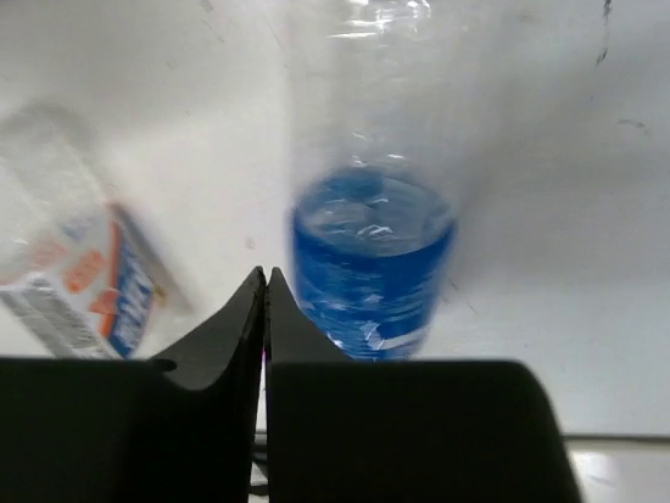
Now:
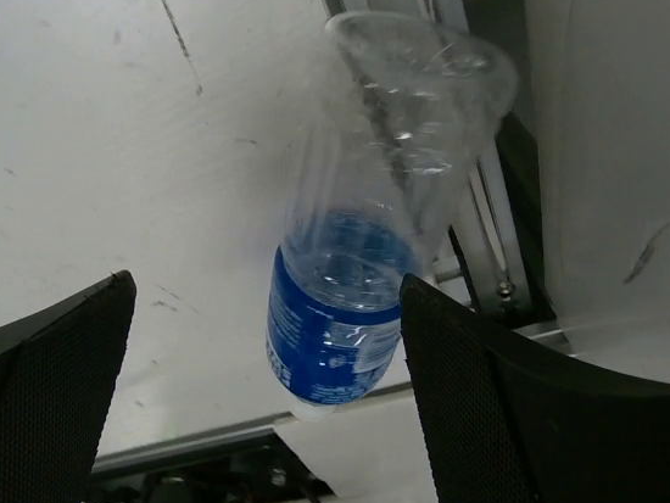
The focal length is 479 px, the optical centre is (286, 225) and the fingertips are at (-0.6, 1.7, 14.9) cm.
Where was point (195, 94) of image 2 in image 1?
[596, 59]
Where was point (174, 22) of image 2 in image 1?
out of view
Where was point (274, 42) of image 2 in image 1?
out of view
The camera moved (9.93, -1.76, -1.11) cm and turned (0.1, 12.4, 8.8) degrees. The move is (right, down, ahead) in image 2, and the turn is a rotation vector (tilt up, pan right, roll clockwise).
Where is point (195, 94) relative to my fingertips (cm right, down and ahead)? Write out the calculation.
Same point in image 1: (596, 59)
Lens distortion: small
Corrected for the turn = (596, 59) rotated by (-0.1, -12.4, -8.8) degrees = (441, 43)
Parallax in x = 441 - 195 = 246 px
Pixels from centre = 441 - 286 = 155 px
Depth = (focal length × move right - pixels from centre × move ahead) / parallax = (479 × 9.93 - 155 × (-1.11)) / 246 = (4756.47 - (-172.05)) / 246 = 4928.52 / 246 = 20.0 cm
Right of the camera = (x - centre x) × depth / focal length = (195 - 286) × 20.0 / 479 = -3.8 cm
Down from the camera = (y - centre y) × depth / focal length = (94 - 225) × 20.0 / 479 = -5.5 cm
Offset = (right, down, depth) - fingertips = (-3.8, -5.5, 20.0) - (-0.6, 1.7, 14.9) = (-3.2, -7.2, 5.1) cm
Between the fingers? no
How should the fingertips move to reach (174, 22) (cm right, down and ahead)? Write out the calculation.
Same point in image 1: out of view, so can't triangulate
Depth ≈ 18.1 cm
Right of the camera = (x - centre x) × depth / focal length = (174 - 286) × 18.1 / 479 = -4.2 cm
Down from the camera = (y - centre y) × depth / focal length = (22 - 225) × 18.1 / 479 = -7.7 cm
Offset = (right, down, depth) - fingertips = (-4.2, -7.7, 18.1) - (-0.6, 1.7, 14.9) = (-3.6, -9.4, 3.2) cm
Between the fingers? no
